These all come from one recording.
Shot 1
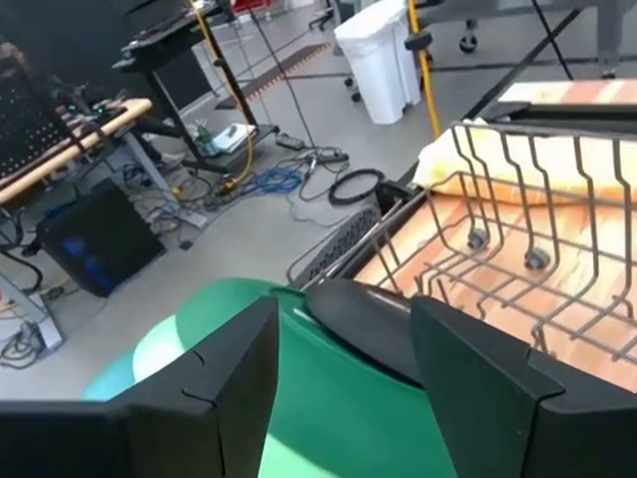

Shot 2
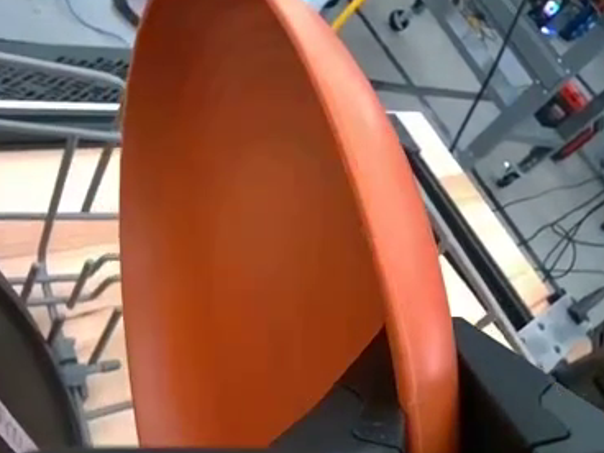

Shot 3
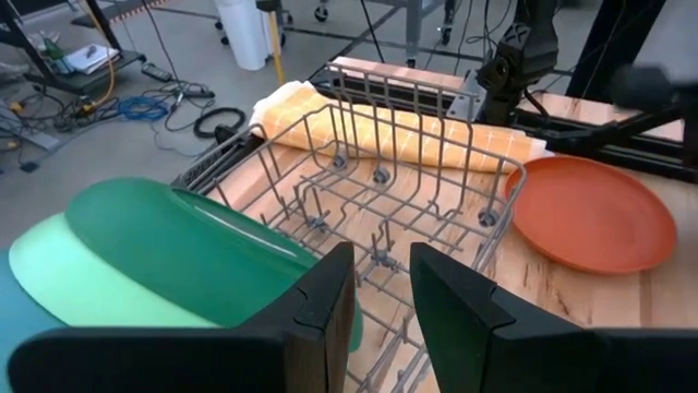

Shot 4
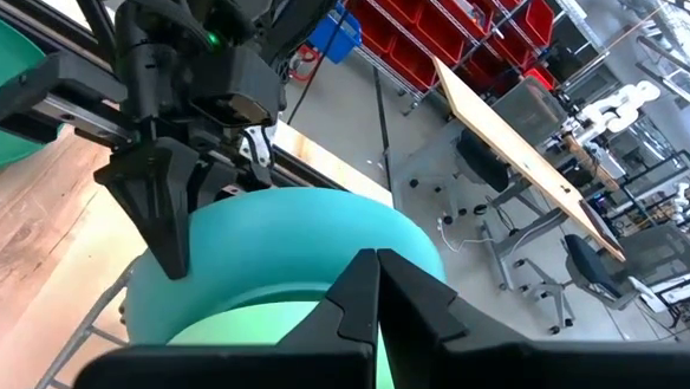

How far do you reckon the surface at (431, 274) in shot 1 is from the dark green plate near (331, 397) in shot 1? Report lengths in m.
Looks like 0.35m.
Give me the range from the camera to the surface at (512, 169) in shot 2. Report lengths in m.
Approximately 2.69m.
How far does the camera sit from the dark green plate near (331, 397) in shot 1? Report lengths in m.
Around 0.22m.
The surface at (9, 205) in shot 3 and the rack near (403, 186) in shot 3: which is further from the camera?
The surface at (9, 205) in shot 3 is the farther one.
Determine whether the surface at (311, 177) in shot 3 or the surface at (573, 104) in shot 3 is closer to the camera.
The surface at (311, 177) in shot 3 is the nearer one.
